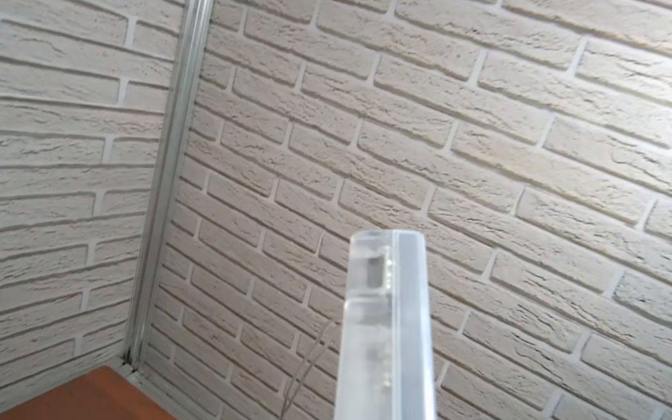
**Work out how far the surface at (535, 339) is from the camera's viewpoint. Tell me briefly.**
In camera coordinates, the surface at (535, 339) has a depth of 559 mm.

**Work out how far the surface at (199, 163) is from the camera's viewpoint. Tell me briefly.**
In camera coordinates, the surface at (199, 163) has a depth of 828 mm.

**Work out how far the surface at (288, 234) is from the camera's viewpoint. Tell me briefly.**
In camera coordinates, the surface at (288, 234) has a depth of 747 mm.

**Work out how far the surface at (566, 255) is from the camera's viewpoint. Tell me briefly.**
In camera coordinates, the surface at (566, 255) has a depth of 527 mm.

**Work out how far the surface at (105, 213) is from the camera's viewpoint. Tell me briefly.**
In camera coordinates, the surface at (105, 213) has a depth of 798 mm.

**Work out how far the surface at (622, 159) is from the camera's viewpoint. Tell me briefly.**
In camera coordinates, the surface at (622, 159) has a depth of 483 mm.

